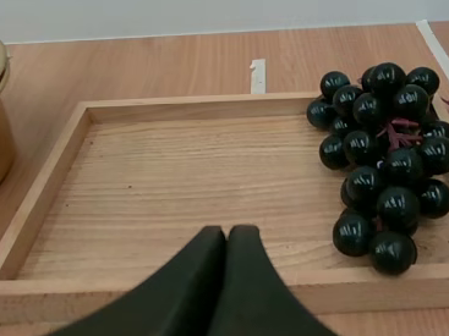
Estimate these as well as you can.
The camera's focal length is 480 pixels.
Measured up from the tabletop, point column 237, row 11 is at 21 millimetres.
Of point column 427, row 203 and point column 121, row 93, point column 427, row 203 is higher.
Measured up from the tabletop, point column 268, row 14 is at 16 millimetres.
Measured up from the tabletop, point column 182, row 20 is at 15 millimetres.
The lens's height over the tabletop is 216 millimetres.
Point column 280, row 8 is 22 millimetres above the tabletop.
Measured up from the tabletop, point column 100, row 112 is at 19 millimetres.
